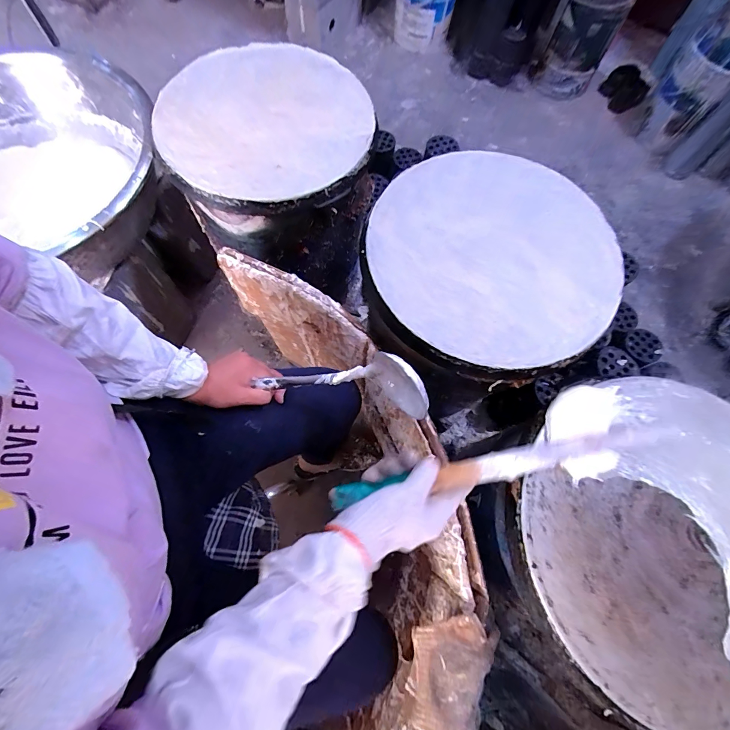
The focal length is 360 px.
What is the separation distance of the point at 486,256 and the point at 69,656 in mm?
575

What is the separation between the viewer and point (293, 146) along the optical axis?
62.4cm

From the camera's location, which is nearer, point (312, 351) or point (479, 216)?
point (479, 216)

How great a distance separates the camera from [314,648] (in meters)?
0.29

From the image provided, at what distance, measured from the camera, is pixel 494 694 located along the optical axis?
1.913ft

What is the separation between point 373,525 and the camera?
1.122 ft

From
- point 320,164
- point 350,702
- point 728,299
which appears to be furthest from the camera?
point 728,299

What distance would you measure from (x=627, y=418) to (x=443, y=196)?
1.377ft

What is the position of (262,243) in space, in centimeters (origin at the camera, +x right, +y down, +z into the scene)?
(-19.8, -23.5, 69.0)

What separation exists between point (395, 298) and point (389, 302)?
11 mm

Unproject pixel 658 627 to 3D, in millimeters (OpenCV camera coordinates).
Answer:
(313, 280, 378)

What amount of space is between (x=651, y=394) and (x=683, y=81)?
244.3 centimetres

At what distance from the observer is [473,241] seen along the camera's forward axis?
551mm

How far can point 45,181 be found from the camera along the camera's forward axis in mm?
988

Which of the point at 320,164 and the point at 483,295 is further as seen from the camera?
the point at 320,164

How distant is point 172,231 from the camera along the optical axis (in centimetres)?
104.7

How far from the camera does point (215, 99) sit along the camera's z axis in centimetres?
66.6

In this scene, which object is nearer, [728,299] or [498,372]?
[498,372]

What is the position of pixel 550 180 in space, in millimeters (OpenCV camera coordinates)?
(320, -319, 614)

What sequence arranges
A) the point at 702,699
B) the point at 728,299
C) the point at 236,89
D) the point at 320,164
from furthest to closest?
1. the point at 728,299
2. the point at 236,89
3. the point at 320,164
4. the point at 702,699

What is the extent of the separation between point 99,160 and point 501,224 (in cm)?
106.7

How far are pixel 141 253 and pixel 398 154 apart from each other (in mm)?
879

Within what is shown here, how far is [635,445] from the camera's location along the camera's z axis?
17.32 inches
